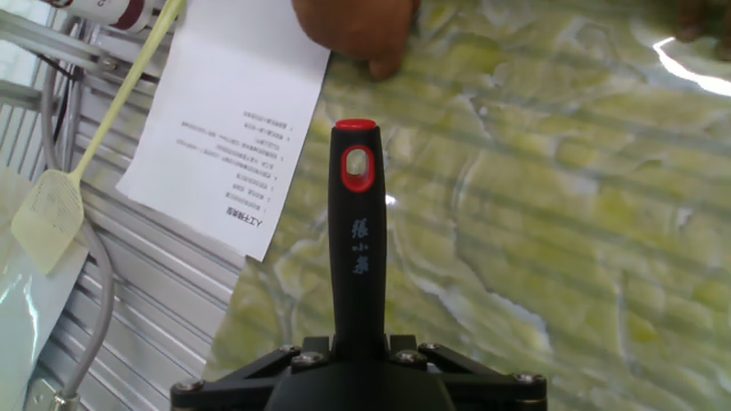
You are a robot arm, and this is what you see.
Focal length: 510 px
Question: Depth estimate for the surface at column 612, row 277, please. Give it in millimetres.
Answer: 370 mm.

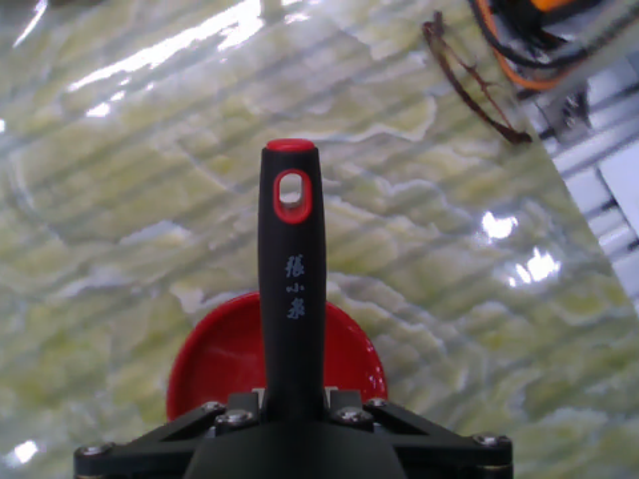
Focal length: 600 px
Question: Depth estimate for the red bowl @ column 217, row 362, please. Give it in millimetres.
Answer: 478 mm.

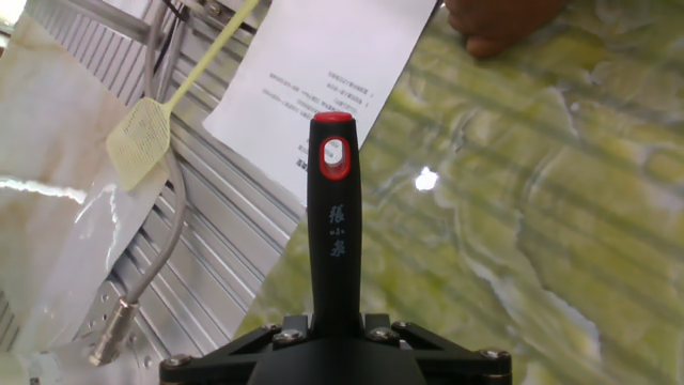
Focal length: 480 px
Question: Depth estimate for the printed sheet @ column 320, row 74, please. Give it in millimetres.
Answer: 554 mm.

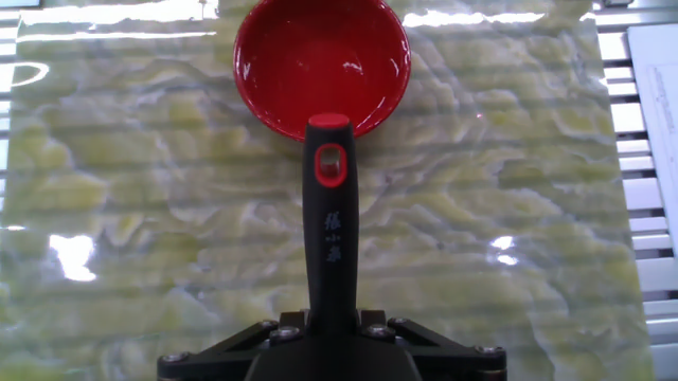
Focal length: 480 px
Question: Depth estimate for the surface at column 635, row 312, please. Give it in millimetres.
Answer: 456 mm.

